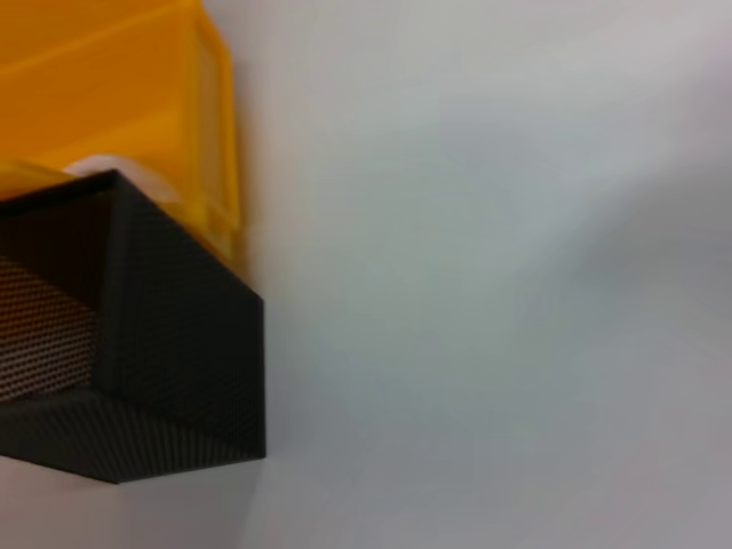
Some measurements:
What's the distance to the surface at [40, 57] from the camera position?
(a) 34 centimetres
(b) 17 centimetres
(a) 34 centimetres
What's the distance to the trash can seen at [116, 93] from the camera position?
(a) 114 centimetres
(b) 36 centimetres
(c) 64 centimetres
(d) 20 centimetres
(b) 36 centimetres
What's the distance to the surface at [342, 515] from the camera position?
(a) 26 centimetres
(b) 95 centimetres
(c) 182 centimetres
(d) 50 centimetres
(a) 26 centimetres
